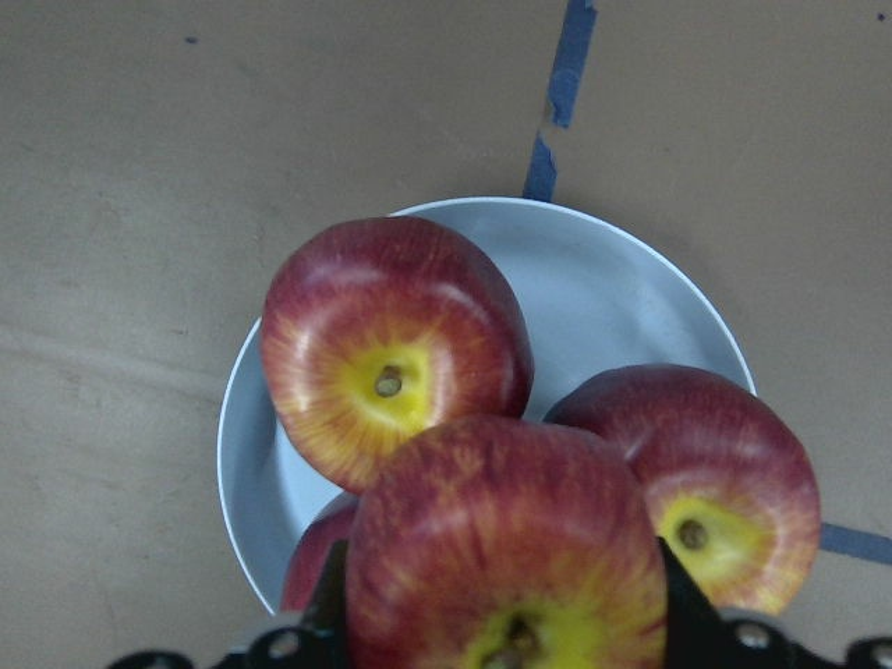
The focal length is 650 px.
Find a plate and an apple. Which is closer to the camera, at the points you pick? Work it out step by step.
Plate: at (605, 303), depth ≈ 21.5 cm
Apple: at (503, 551), depth ≈ 11.3 cm
Comparison: 11.3 < 21.5
Closer to the camera: apple
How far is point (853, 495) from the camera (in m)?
0.228
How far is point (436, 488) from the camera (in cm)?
12.0
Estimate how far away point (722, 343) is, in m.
0.203
